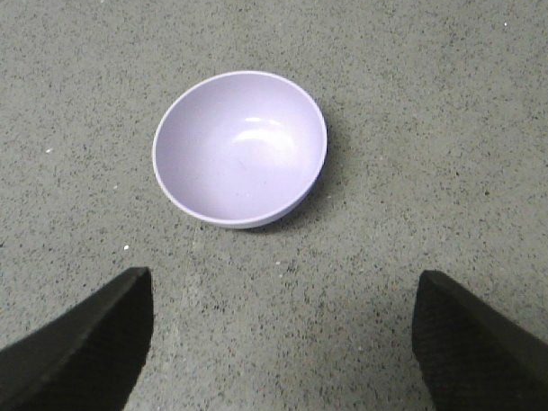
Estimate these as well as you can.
whats the distance to the bowl from the gripper fingers
(a) 59.8 centimeters (b) 27.8 centimeters (c) 12.9 centimeters
(b) 27.8 centimeters

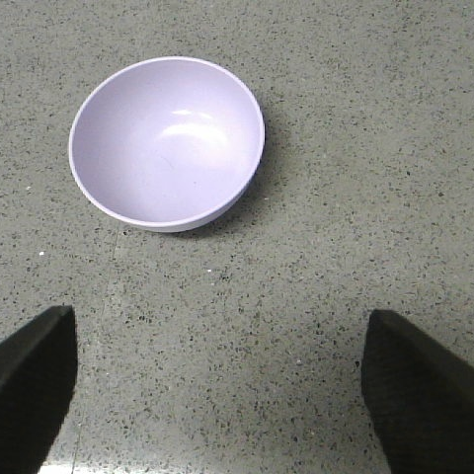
whats the distance to the bowl from the gripper fingers
(a) 27.8 centimeters (b) 47.5 centimeters
(a) 27.8 centimeters

